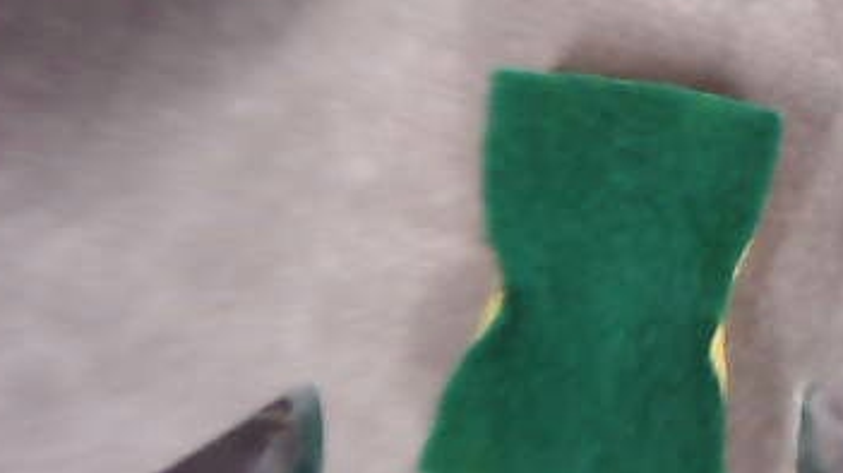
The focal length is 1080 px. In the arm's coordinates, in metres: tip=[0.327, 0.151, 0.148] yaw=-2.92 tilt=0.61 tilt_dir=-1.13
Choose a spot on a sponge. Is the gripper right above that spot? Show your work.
Sponge: at (608, 306)
Going straight down, the gripper lands at: (627, 429)
Error right in the picture ≈ -0.004 m
Error up in the picture ≈ 0.027 m
Picture right, in the arm's axes = (cos(yaw), sin(yaw)) = (cos(-2.92), sin(-2.92)) = (-0.976, -0.220)
Picture up, in the arm's axes = (-sin(yaw), cos(yaw)) = (0.220, -0.976)
Move = error right * picture right + error up * picture up = -0.004 * (-0.976, -0.220) + 0.027 * (0.220, -0.976) = (0.010, -0.025) m
Goal = tip + move = (0.327, 0.151) + (0.010, -0.025) = (0.337, 0.126) m
Distance to move = sqrt(0.010^2 + (-0.025)^2) = 0.027 m
Lined up (within 0.02 m)? 0.027 >= 0.02, so no
